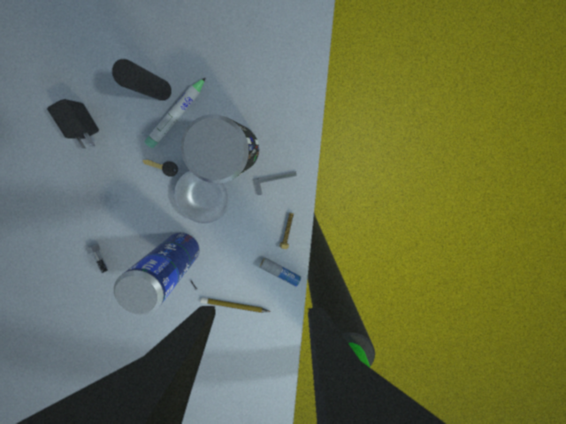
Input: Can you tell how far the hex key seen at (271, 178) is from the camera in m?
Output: 0.374m
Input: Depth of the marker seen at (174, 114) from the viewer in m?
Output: 0.346m
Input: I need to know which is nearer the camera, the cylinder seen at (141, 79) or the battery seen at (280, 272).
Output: the cylinder
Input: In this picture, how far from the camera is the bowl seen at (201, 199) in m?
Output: 0.384m
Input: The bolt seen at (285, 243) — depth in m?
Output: 0.394m
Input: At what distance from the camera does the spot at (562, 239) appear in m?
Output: 1.381m
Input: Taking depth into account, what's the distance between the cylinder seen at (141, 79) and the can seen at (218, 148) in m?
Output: 0.123m
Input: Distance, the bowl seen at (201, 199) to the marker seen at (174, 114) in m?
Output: 0.119m
